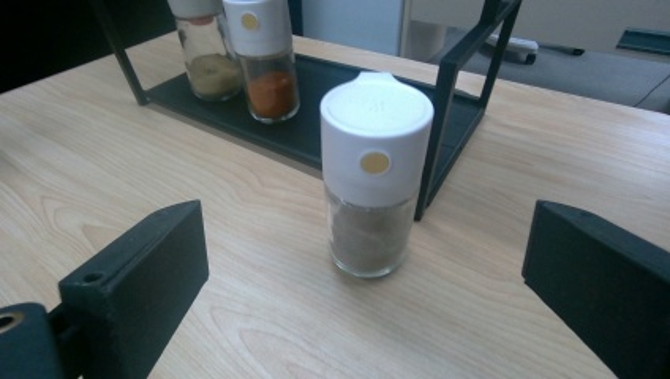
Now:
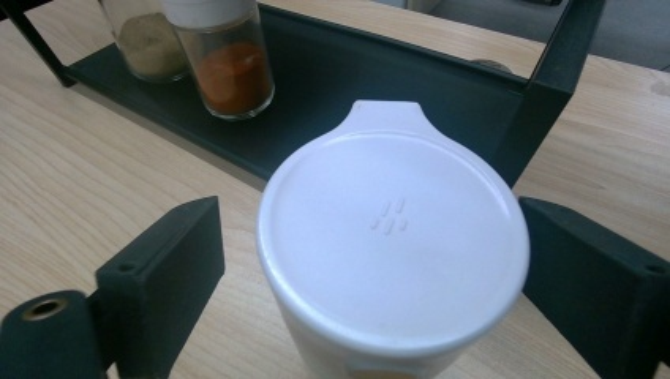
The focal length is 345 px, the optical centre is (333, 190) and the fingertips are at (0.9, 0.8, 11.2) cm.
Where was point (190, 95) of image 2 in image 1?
[236, 108]
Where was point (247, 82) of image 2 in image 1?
[282, 95]
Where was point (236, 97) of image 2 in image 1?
[274, 105]
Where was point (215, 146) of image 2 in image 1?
[258, 137]
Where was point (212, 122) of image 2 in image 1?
[253, 125]
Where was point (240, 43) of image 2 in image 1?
[279, 71]
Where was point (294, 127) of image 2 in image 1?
[313, 127]
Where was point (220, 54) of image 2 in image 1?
[265, 76]
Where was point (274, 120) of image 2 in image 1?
[297, 125]
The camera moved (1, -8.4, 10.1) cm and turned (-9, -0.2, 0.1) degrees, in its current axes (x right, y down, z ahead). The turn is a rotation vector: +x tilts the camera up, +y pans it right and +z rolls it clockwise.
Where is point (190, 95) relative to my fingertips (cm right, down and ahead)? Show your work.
Same point in image 1: (236, 108)
Lens distortion: small
Without the rotation = (236, 108) rotated by (9, 0.2, -0.1) degrees = (232, 48)
Parallax in y = 48 − 95 = -47 px
Pixels from centre = 48 − 190 = -142 px
Depth = (focal length × move down − pixels from centre × move ahead) ÷ parallax = (345 × (-8.4) − (-142) × 10.1) ÷ (-47) = (-2898 − (-1434.2)) ÷ (-47) = -1463.8 ÷ (-47) = 31.1 cm
Right of the camera = (x − centre x) × depth ÷ focal length = (190 − 333) × 31.1 ÷ 345 = -12.9 cm
Down from the camera = (y − centre y) × depth ÷ focal length = (95 − 190) × 31.1 ÷ 345 = -8.6 cm
Offset = (right, down, depth) − fingertips = (-12.9, -8.6, 31.1) − (0.9, 0.8, 11.2) = (-13.8, -9.4, 19.9) cm
Is that point where the fingertips would close? no
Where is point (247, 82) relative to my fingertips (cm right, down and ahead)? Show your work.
Same point in image 1: (282, 95)
Lens distortion: small
Without the rotation = (282, 95) rotated by (9, 0.2, -0.1) degrees = (280, 34)
Parallax in y = 34 − 82 = -48 px
Pixels from centre = 34 − 190 = -156 px
Depth = (focal length × move down − pixels from centre × move ahead) ÷ parallax = (345 × (-8.4) − (-156) × 10.1) ÷ (-48) = (-2898 − (-1575.6)) ÷ (-48) = -1322.4 ÷ (-48) = 27.6 cm
Right of the camera ≈ -7.0 cm
Down from the camera ≈ -8.7 cm
Offset = (right, down, depth) − fingertips = (-7.0, -8.7, 27.6) − (0.9, 0.8, 11.2) = (-7.9, -9.5, 16.4) cm
Is that point where the fingertips would close? no
